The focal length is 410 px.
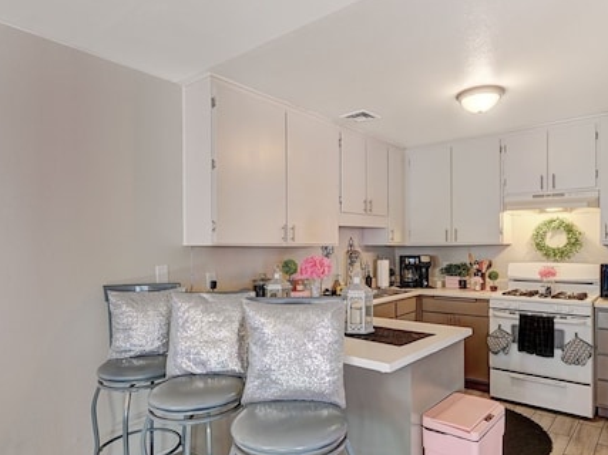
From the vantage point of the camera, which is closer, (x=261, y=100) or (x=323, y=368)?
(x=323, y=368)

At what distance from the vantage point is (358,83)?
109 inches

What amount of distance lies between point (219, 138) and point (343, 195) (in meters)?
1.36

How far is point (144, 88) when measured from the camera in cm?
270

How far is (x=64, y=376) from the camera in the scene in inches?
89.2

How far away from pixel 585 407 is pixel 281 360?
279 cm

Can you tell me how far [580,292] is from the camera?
11.2 ft

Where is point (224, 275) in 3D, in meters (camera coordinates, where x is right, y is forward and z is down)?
(-0.59, 3.09, 0.36)

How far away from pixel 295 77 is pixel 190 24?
2.49 feet

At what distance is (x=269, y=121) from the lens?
3.06 m

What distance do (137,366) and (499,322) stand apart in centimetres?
285

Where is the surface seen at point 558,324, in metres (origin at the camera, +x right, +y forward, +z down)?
(2.01, 3.09, 0.77)

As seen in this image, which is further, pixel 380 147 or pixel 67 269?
pixel 380 147

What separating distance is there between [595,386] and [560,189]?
164cm

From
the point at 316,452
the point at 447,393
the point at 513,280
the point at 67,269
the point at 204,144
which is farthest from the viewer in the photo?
the point at 513,280

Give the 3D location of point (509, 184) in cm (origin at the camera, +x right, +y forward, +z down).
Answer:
(194, 379, -41)

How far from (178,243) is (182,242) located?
3cm

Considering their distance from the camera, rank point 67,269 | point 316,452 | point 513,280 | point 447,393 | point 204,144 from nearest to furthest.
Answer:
point 316,452
point 447,393
point 67,269
point 204,144
point 513,280

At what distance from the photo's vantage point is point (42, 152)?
223cm

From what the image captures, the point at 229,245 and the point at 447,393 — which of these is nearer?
the point at 447,393

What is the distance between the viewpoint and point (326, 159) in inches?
139

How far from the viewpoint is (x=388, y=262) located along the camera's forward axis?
174 inches

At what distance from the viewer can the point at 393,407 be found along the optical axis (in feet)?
5.61
